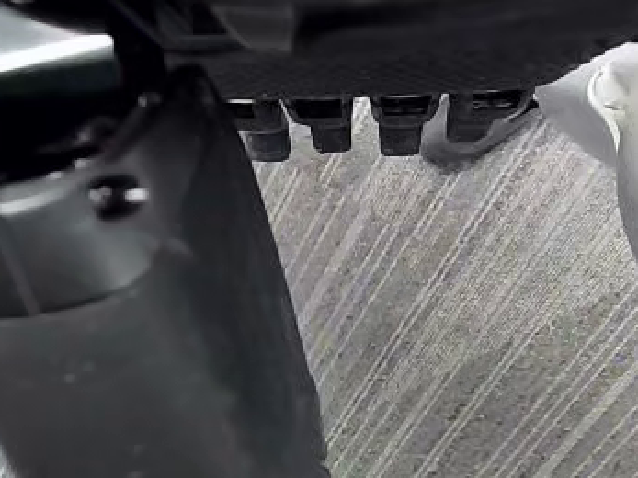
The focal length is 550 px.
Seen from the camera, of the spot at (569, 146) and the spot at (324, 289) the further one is the spot at (324, 289).
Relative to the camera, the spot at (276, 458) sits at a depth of 2.5 inches.
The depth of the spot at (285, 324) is 3.0 inches.
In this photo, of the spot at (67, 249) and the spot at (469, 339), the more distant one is the spot at (469, 339).
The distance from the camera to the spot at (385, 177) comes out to 23.6 inches.
